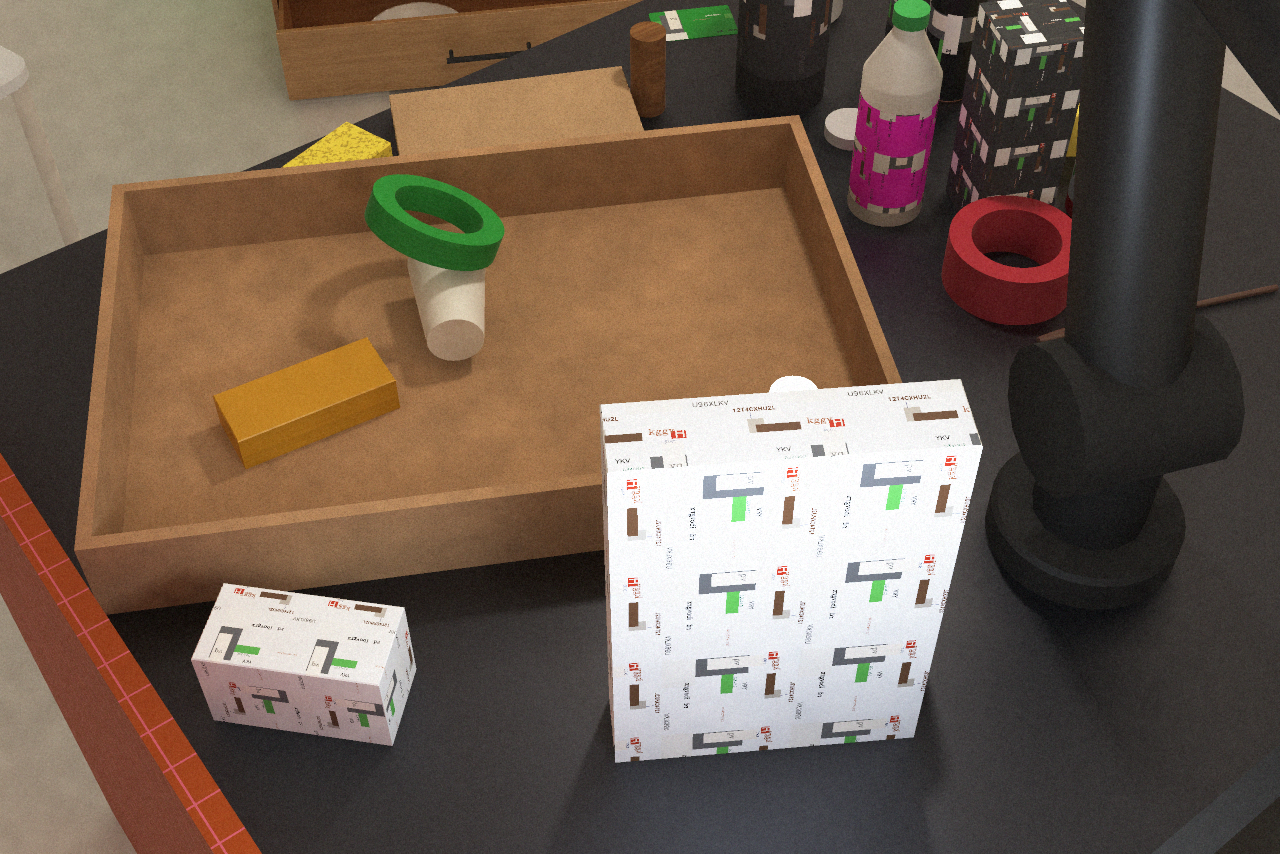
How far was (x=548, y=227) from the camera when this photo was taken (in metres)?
1.399

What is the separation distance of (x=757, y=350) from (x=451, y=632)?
1.193 ft

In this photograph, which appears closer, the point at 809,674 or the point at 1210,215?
the point at 809,674

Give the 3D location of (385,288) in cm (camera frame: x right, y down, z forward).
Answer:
(-22.0, -12.0, 134.5)

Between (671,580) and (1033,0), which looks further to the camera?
(1033,0)

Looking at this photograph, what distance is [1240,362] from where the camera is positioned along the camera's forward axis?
1.285 meters

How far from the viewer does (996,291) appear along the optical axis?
50.94 inches

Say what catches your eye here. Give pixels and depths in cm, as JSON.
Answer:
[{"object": "box", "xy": [306, 663], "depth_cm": 99.9}, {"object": "cup", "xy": [450, 308], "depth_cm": 124.5}]

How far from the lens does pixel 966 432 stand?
83.5 cm

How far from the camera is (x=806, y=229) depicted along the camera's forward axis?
4.496 ft

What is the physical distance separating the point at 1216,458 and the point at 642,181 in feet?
1.901

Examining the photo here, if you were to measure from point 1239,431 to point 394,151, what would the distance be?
819 mm

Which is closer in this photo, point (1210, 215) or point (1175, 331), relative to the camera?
point (1175, 331)

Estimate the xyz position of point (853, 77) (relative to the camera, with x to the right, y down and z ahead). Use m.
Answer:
(0.214, -0.350, 1.558)

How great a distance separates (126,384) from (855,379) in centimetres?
58.4

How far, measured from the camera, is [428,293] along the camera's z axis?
4.140 ft

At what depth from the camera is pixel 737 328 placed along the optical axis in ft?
4.298

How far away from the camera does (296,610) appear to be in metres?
1.027
